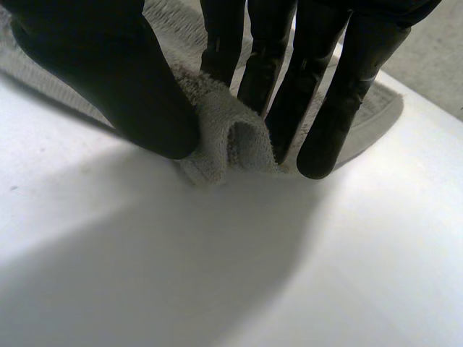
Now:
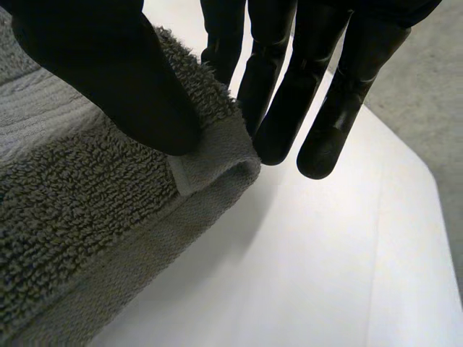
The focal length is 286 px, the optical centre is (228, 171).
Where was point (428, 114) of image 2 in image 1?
out of view
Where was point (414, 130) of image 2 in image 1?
out of view
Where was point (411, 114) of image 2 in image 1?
out of view
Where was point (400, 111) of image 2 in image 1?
out of view
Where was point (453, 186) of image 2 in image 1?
out of view
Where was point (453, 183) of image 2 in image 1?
out of view
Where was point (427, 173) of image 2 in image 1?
out of view
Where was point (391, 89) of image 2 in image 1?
out of view
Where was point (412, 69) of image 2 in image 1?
out of view
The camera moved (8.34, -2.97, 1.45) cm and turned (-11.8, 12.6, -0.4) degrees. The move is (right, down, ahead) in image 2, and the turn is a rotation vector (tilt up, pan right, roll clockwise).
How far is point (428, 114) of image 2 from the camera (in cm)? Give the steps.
Match in image 1: out of view, so can't triangulate
Depth ~ 49.8 cm
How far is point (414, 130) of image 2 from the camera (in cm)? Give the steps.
Match in image 1: out of view, so can't triangulate
Depth ~ 52.1 cm
